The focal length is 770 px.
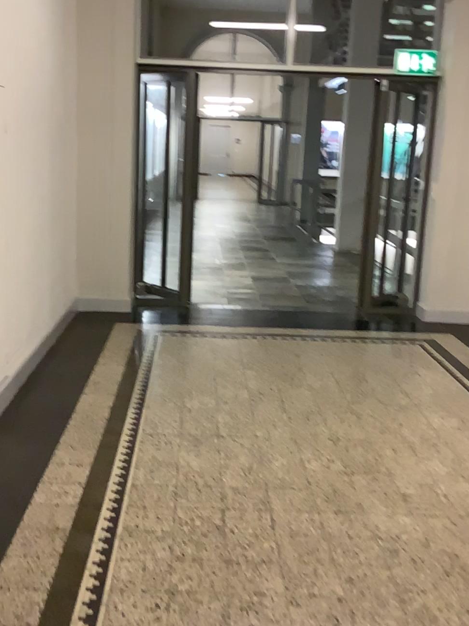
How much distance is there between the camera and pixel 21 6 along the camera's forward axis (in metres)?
4.17

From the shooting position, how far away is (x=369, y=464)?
380 centimetres

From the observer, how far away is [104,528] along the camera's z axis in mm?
3057

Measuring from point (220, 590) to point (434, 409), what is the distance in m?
2.32

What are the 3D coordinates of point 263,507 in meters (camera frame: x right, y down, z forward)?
(0.12, 0.82, 3.30)

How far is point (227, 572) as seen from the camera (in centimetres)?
280

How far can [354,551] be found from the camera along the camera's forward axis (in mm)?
2998

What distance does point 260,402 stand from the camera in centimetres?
458

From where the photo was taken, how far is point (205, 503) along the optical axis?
10.8 ft

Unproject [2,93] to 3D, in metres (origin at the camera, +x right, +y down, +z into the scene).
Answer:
(-1.18, -1.12, 3.86)

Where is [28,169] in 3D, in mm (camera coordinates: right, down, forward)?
(-1243, -862, 4590)

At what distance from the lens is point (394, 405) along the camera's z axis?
465cm

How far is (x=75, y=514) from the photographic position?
124 inches
